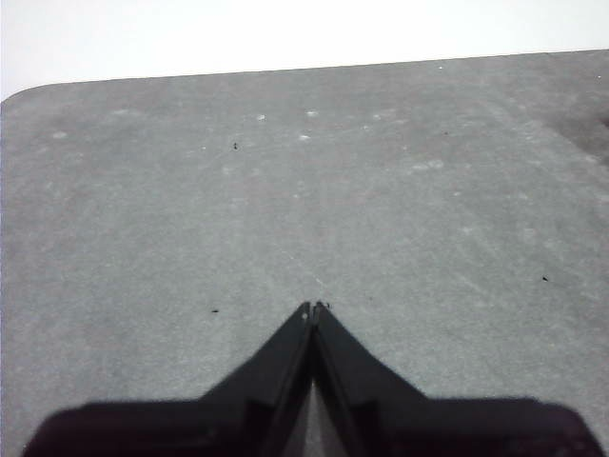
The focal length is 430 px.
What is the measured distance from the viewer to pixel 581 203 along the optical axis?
1.173ft

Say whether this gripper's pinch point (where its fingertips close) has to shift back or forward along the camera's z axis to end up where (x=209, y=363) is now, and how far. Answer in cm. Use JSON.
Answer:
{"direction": "forward", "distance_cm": 11.1}

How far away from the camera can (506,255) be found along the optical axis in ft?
1.012

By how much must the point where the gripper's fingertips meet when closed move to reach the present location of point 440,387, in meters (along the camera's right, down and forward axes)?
(0.067, 0.056, 0.094)

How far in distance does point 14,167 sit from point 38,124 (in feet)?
0.378

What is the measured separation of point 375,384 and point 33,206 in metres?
0.392

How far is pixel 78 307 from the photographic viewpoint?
281 millimetres

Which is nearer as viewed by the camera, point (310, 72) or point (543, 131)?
point (543, 131)

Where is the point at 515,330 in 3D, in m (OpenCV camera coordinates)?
(0.119, 0.060, 0.254)

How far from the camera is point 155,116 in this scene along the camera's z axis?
53.4 centimetres

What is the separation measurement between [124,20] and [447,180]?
49.6 centimetres

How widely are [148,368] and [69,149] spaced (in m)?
0.323

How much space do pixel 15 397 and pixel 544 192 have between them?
40.2 centimetres

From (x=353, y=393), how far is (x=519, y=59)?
2.380 feet

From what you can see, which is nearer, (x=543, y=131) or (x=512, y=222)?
(x=512, y=222)

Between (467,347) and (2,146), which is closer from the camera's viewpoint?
(467,347)

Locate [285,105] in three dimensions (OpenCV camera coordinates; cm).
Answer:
(-3.3, -15.8, 55.0)

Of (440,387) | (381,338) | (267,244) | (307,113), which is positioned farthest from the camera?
(307,113)

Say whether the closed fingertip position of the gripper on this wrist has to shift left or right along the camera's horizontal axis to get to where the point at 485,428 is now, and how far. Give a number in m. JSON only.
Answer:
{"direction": "right", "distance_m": 0.021}

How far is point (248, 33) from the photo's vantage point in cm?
62.1

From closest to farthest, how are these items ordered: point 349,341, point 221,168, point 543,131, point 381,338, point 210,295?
point 349,341 → point 381,338 → point 210,295 → point 221,168 → point 543,131

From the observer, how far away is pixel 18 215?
36.8 centimetres

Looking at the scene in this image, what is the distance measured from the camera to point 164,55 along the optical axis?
0.630m

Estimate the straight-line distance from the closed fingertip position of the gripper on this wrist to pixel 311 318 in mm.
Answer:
15

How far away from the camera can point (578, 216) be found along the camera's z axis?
1.125 ft

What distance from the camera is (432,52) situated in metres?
0.662

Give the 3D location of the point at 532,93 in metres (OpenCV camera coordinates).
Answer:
(0.281, -0.173, 0.554)
